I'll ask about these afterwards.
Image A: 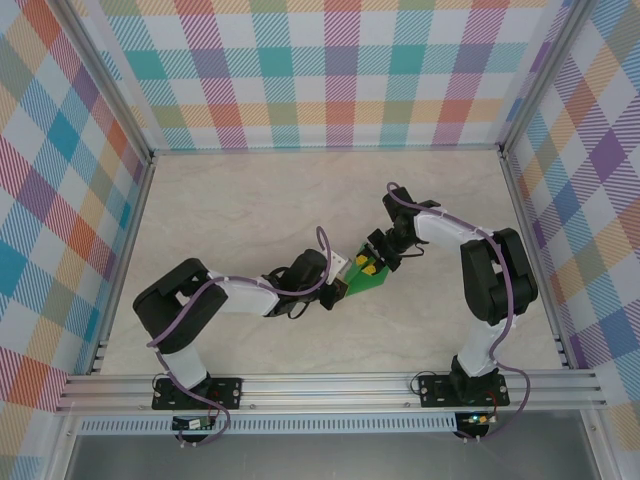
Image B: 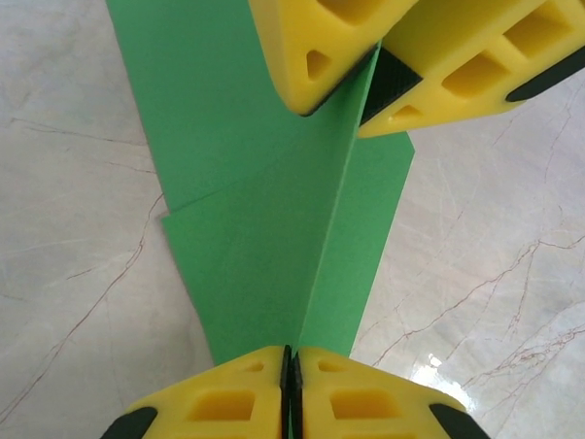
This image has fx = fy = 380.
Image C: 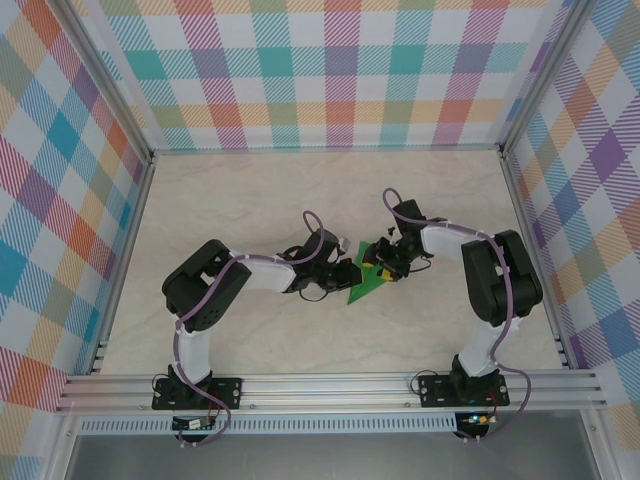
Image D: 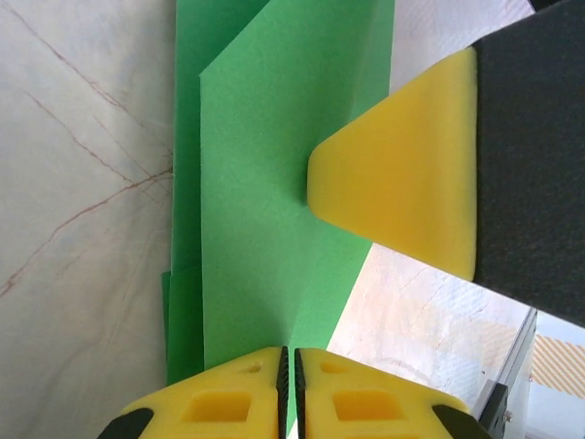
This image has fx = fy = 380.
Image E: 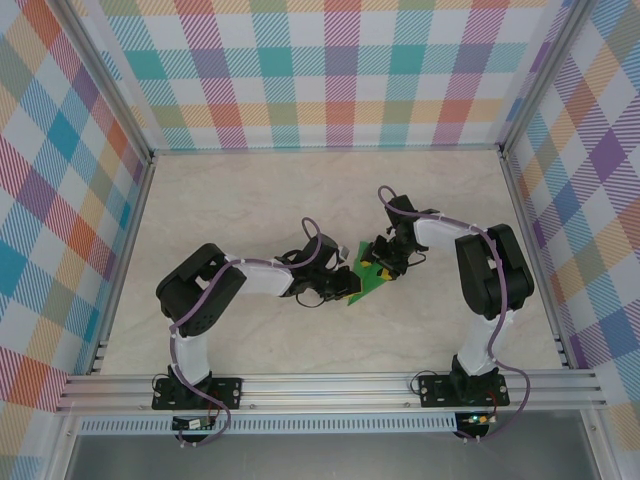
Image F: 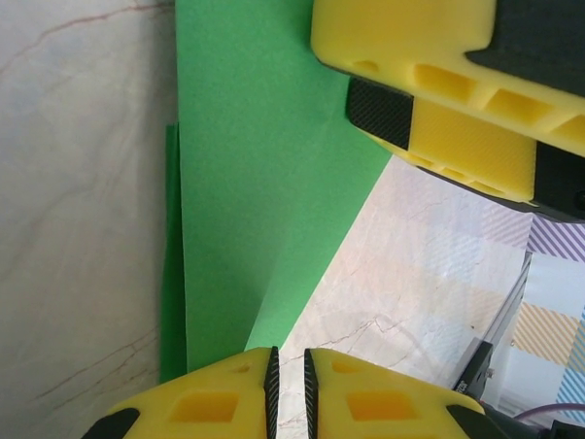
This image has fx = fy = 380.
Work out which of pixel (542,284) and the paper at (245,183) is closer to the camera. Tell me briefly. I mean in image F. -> It's the paper at (245,183).
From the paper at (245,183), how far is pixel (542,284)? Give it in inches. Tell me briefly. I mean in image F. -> approx 23.8in
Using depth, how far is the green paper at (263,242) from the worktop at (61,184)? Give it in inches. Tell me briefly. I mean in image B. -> Around 2.6in.
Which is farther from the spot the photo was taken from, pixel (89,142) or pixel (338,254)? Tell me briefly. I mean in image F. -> It would be pixel (338,254).
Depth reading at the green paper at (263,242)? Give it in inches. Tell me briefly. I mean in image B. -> 4.4in from the camera.
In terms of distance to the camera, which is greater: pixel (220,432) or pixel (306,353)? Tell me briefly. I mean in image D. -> Looks like pixel (306,353).
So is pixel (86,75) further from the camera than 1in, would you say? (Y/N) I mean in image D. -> Y
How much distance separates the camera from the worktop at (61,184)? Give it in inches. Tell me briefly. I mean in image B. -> 4.6in.
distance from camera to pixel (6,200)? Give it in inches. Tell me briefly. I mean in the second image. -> Looks like 4.4in.
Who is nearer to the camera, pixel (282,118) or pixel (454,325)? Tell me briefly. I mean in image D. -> pixel (282,118)
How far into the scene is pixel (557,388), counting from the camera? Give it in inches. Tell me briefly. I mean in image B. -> I'd estimate 5.4in.
